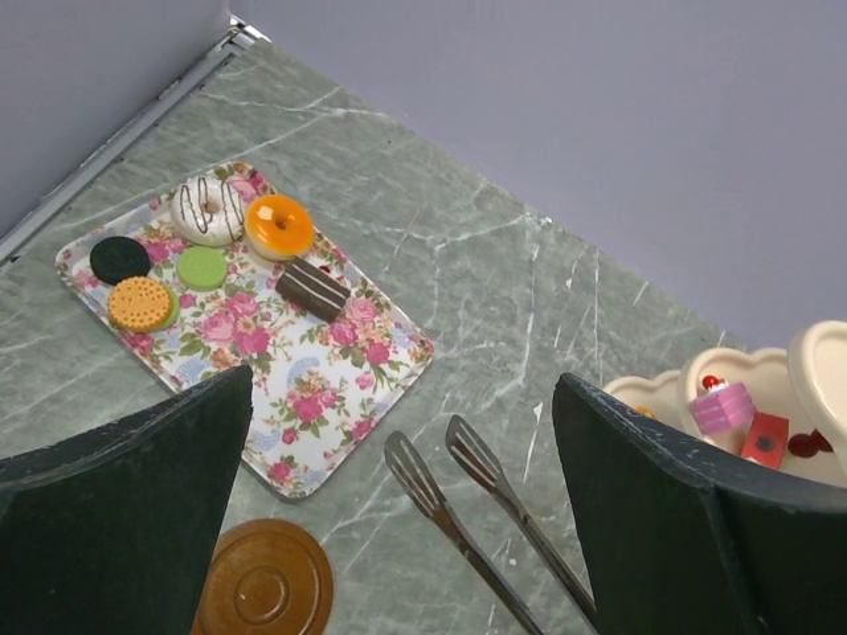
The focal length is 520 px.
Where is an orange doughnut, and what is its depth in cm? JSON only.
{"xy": [278, 225], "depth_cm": 51.6}
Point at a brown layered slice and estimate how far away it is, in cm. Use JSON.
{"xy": [305, 285], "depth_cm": 49.4}
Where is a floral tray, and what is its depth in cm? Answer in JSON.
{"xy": [327, 380], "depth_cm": 49.1}
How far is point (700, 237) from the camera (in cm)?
68.1
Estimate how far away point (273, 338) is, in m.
0.486
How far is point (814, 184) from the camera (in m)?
0.583
